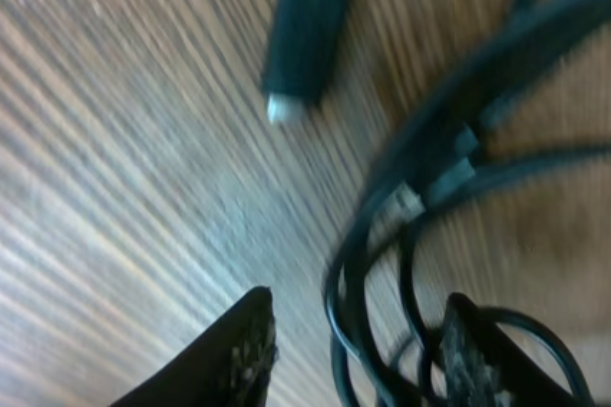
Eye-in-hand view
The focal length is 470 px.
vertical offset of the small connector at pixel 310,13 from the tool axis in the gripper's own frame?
up: 58 mm
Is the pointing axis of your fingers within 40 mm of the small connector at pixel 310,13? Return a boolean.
false
